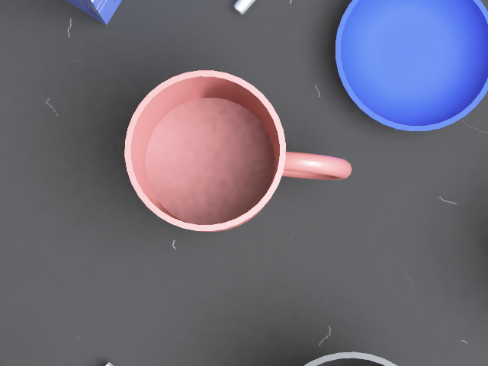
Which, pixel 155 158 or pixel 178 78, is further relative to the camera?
pixel 155 158

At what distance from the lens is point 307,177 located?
0.692m

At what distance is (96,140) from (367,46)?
0.165 metres

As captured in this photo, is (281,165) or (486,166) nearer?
(281,165)

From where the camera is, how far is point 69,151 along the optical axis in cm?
72.0

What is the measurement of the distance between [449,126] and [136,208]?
18.6 cm

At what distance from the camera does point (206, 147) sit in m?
0.716

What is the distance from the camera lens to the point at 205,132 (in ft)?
2.351

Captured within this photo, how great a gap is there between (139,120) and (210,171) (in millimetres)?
92

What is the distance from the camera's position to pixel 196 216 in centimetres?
71.4

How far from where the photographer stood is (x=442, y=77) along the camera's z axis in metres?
0.718

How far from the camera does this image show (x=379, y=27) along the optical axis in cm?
71.9

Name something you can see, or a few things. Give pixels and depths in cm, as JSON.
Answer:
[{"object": "mug", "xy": [213, 152], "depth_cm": 71.6}]

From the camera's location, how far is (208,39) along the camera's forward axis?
72.3cm

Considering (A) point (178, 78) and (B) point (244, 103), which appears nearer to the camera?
(A) point (178, 78)

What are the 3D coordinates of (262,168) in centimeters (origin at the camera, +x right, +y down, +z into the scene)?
(1.1, -0.8, 71.6)

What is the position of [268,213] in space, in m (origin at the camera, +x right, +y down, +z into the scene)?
(0.014, 0.017, 0.719)

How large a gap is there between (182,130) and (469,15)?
0.175 m
